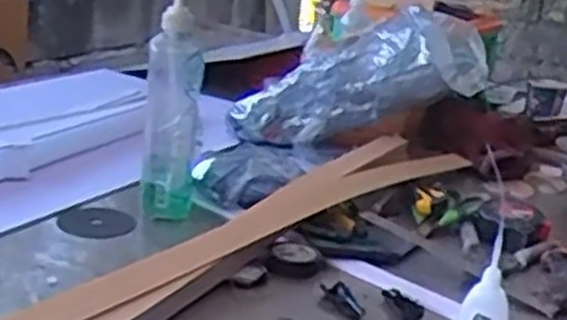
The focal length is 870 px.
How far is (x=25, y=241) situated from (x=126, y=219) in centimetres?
12.7

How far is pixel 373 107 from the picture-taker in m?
1.356

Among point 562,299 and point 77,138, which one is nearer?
point 562,299

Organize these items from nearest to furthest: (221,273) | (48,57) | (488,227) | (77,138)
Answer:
(221,273) → (488,227) → (77,138) → (48,57)

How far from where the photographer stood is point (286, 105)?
1358 mm

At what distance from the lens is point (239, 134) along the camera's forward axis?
137.8 cm

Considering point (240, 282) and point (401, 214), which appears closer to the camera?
point (240, 282)

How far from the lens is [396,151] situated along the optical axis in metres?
1.269

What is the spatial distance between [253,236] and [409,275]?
0.187m

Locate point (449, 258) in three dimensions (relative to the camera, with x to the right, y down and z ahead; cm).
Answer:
(19.4, 11.5, 102.3)

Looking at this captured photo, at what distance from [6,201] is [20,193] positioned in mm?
26

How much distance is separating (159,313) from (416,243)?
38.8 centimetres

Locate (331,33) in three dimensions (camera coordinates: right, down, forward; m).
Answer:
(0.087, -0.231, 1.592)

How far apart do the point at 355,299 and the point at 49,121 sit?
0.547m

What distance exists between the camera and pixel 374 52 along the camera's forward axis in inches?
51.61

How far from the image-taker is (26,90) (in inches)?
60.37

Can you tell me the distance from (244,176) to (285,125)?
10.53 inches

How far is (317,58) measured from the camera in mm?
1393

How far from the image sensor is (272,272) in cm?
92.7

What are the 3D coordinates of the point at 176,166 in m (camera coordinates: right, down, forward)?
(-0.124, 0.007, 1.006)

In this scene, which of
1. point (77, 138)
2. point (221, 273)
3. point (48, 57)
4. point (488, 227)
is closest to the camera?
point (221, 273)

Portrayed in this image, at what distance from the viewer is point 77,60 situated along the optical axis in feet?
9.053

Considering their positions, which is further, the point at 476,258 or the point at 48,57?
the point at 48,57
